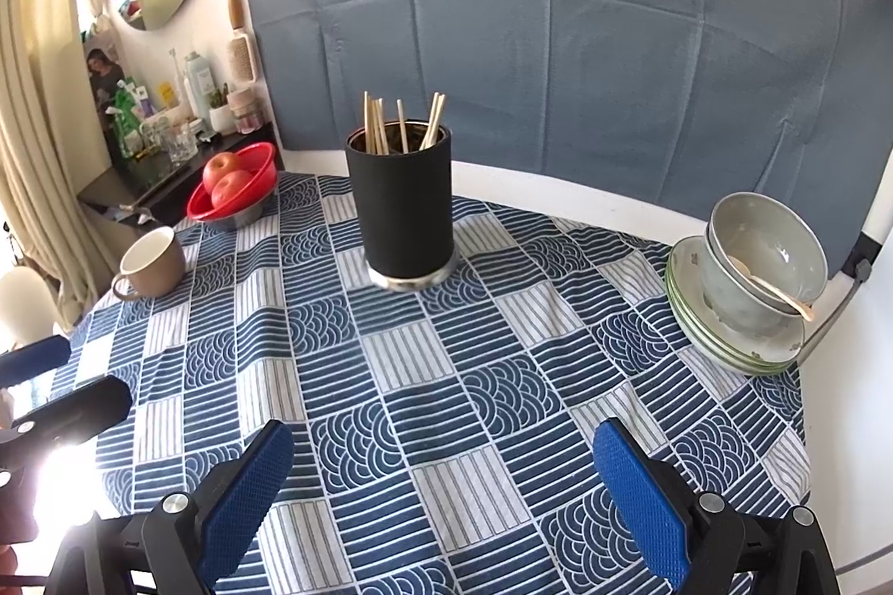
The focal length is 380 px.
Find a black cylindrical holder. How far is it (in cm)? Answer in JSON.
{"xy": [404, 209], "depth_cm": 36.2}
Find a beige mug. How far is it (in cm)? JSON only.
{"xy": [152, 264], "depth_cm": 40.6}
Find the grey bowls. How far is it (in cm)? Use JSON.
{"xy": [762, 265], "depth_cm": 31.4}
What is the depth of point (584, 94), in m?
0.45
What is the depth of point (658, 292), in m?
0.41
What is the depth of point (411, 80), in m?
0.55
